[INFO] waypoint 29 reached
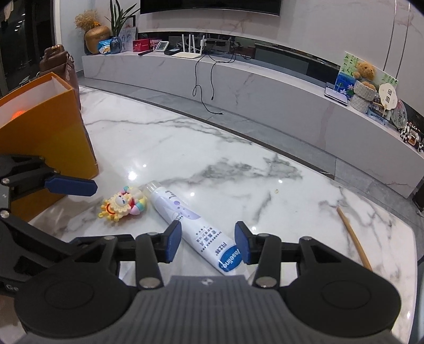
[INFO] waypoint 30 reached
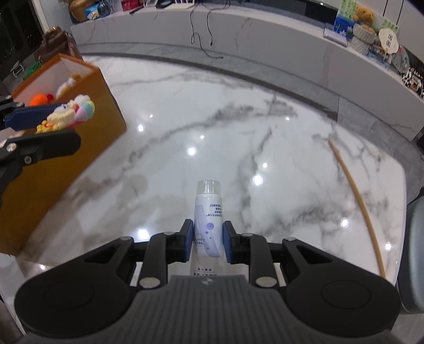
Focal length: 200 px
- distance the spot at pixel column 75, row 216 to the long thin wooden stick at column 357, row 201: 14.8 inches
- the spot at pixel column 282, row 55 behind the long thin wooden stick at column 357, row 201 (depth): 28.3 inches
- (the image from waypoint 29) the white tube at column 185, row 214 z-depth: 7.0 inches
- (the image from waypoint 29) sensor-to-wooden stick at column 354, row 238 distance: 7.0 inches
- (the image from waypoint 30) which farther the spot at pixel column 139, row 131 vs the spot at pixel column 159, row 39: the spot at pixel column 159, row 39
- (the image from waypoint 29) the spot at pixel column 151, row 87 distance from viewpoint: 58.1 inches
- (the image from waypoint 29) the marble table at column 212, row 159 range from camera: 10.3 inches
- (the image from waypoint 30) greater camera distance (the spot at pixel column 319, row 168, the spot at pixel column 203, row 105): the spot at pixel column 203, row 105
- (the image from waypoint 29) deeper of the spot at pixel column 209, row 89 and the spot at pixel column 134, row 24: the spot at pixel column 134, row 24
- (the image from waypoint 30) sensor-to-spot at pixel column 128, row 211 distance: 8.6 inches
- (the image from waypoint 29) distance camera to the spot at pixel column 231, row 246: 6.5 inches
